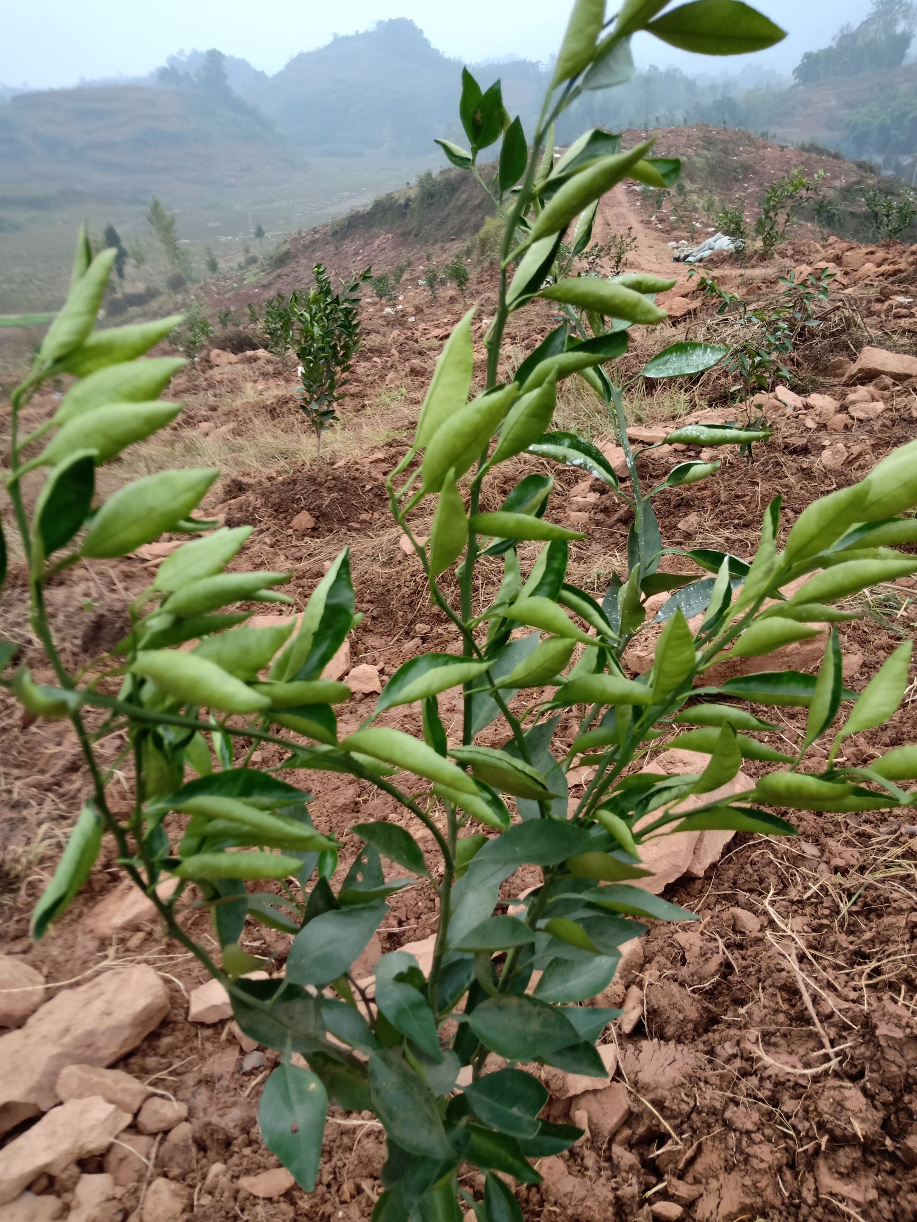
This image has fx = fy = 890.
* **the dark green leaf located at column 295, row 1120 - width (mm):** 36
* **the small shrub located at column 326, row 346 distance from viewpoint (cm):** 282.7
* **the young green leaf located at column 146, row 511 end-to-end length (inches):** 2.4
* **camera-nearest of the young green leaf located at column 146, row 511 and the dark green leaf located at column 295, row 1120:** young green leaf
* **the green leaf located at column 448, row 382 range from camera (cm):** 43.6
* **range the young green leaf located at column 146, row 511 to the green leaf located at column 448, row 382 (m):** 0.166
